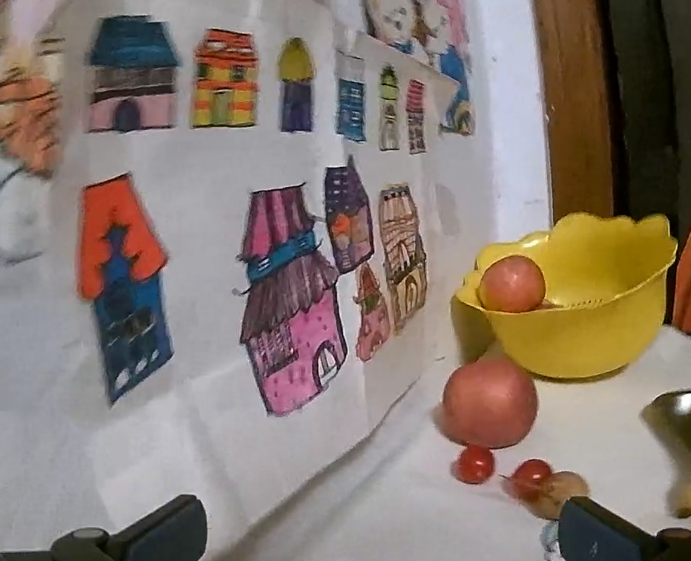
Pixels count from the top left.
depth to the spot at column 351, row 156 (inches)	13
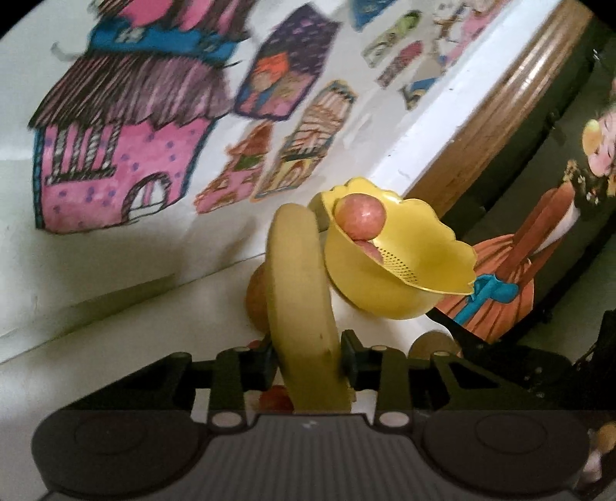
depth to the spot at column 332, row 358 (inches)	5
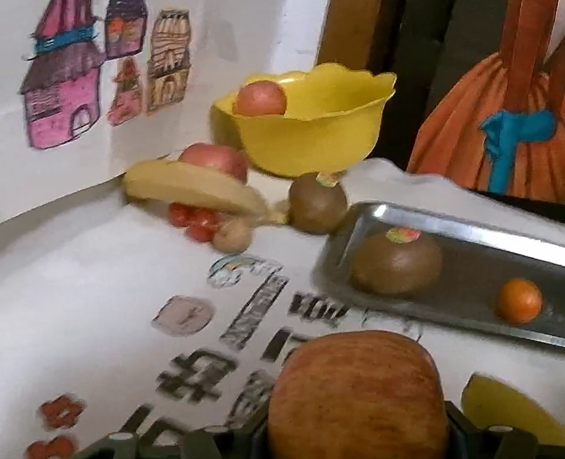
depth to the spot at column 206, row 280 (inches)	12
